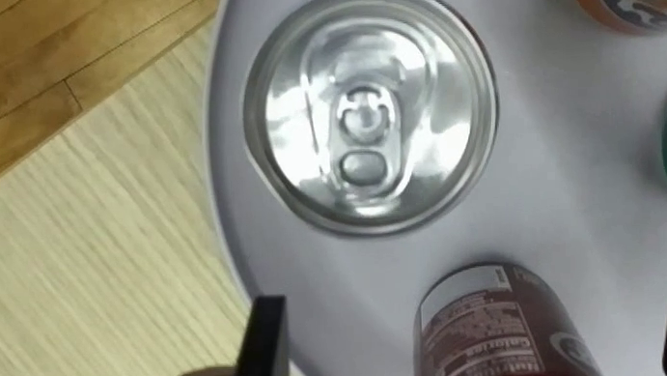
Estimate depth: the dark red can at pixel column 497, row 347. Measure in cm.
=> The camera is 18.5 centimeters from the dark red can at pixel column 497, row 347.
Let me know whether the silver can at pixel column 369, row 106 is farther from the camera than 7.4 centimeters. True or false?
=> True.
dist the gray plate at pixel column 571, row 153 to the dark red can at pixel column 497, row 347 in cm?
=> About 9.4 centimeters, straight-line.
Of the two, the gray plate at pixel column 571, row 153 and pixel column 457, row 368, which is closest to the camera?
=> Looks like pixel column 457, row 368.
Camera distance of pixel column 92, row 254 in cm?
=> 27.6 centimeters, roughly.
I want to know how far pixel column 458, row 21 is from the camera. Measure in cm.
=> About 14.5 centimeters.
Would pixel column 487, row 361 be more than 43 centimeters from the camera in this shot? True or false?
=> False.
